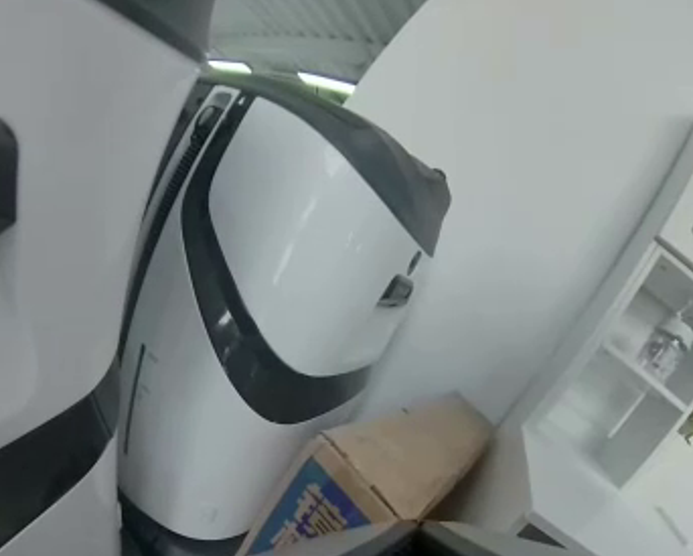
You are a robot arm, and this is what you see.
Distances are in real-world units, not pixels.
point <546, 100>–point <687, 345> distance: 85.5 cm
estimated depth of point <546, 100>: 85.7 cm
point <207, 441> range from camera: 44.5 cm
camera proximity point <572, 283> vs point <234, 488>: point <234, 488>
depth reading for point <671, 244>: 43.5 cm
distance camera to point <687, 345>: 39.8 cm
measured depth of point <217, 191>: 46.2 cm
